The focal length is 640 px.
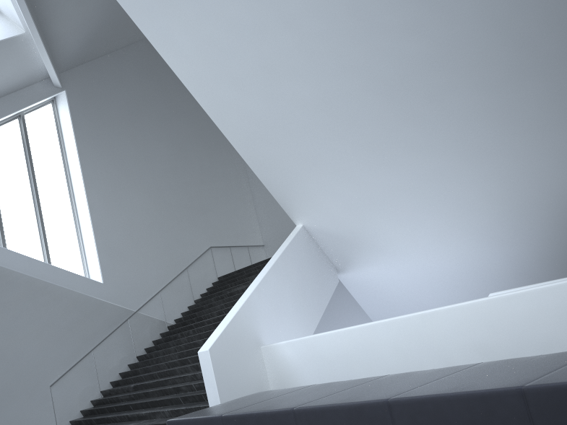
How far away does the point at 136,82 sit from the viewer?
2160cm

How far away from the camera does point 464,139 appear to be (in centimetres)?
1080

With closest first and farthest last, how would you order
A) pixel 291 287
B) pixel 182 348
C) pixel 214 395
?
1. pixel 214 395
2. pixel 291 287
3. pixel 182 348

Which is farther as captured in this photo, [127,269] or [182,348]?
[127,269]

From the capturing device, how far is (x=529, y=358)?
561 centimetres

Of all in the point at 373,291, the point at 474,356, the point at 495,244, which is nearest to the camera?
the point at 474,356

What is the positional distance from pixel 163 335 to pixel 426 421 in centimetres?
1490

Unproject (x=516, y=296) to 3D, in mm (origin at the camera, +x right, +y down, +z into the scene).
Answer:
(2957, 1080, 8298)

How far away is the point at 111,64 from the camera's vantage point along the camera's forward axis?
2080 centimetres

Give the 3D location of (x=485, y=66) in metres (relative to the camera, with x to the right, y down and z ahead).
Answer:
(2.86, -2.06, 9.29)

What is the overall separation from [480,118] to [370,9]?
2.51 meters

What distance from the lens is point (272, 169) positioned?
1429cm

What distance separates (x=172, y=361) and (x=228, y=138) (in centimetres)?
549

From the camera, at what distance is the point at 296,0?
31.8 feet

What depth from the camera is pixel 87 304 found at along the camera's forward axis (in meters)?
17.0

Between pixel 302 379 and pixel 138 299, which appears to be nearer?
pixel 302 379

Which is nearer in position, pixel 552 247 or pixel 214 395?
pixel 214 395

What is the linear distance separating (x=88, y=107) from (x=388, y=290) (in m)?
10.4

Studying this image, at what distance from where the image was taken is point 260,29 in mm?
10559

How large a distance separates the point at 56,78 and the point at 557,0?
14.0 meters

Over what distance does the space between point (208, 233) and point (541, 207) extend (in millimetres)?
13074

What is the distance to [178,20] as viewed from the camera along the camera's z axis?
11.2m

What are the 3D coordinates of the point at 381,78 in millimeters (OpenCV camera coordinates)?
(1549, -2141, 10380)
